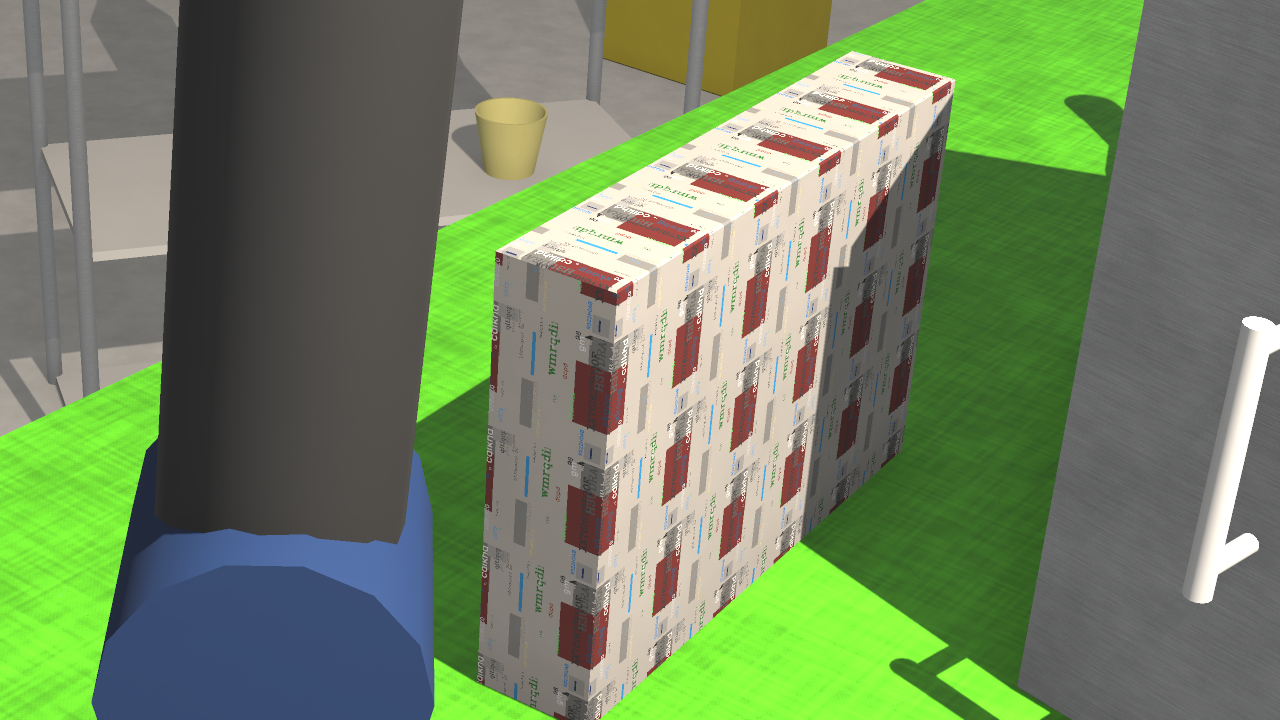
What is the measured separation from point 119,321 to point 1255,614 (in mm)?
2315

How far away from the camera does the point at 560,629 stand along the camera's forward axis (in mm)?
850

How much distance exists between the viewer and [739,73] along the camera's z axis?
3777mm

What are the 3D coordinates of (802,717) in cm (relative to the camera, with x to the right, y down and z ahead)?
(6.5, 14.3, 88.2)

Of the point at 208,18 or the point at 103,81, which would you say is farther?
the point at 103,81

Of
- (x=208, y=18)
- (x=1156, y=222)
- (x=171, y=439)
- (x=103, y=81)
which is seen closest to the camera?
(x=208, y=18)

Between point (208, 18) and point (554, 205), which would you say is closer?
point (208, 18)

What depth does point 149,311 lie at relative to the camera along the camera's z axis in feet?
9.702

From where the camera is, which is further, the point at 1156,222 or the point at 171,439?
the point at 1156,222

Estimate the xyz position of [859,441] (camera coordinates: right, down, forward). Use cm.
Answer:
(10.2, 3.8, 102.1)

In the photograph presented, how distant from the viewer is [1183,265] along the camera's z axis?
0.785 metres

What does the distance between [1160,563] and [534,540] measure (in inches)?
9.35

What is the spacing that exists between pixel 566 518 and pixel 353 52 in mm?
324

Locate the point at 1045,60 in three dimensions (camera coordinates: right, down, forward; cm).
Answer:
(29.2, -21.6, 158.4)

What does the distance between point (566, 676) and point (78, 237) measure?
1.625 meters

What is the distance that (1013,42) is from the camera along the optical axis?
1614mm

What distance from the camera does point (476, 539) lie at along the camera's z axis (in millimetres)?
980

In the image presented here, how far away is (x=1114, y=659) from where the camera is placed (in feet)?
2.829

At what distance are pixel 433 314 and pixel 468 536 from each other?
216 millimetres

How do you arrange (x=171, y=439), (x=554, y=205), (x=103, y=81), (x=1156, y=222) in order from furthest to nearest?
(x=103, y=81), (x=554, y=205), (x=1156, y=222), (x=171, y=439)

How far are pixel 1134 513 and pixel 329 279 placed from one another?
38.9 centimetres

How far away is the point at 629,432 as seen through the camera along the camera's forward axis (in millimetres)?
814

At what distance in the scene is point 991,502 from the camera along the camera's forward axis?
40.89 inches
